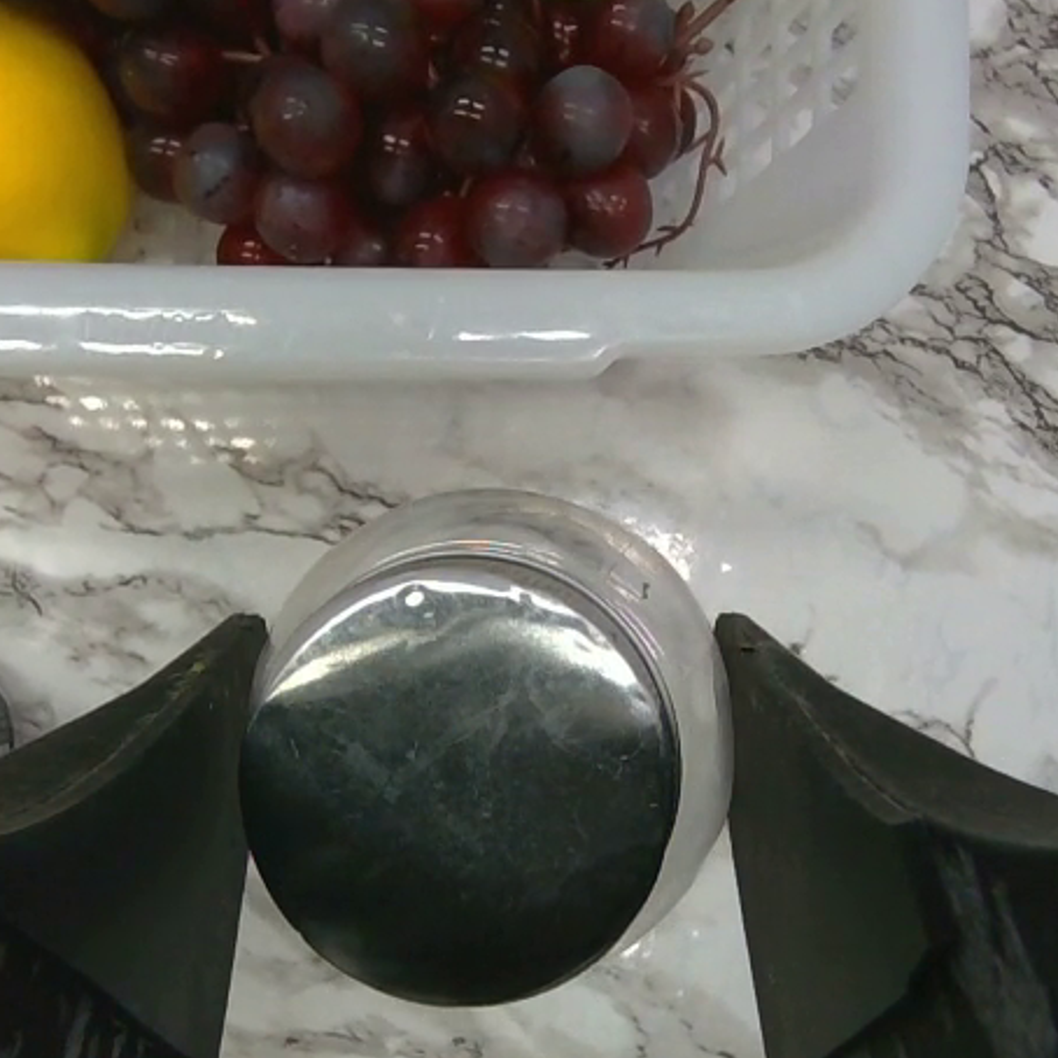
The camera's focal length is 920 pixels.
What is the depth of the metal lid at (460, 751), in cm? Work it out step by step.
Actual size ≈ 5.4 cm
Edge pixels: (460, 560), (460, 1003)
Size in pixels = 1003 - 560 = 443 px
Distance = focal length · actual size / size in pixels = 920 · 5.4 / 443 = 11.2 cm
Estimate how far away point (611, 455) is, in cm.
24.8
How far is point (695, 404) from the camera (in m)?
0.251
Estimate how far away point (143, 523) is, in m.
0.235
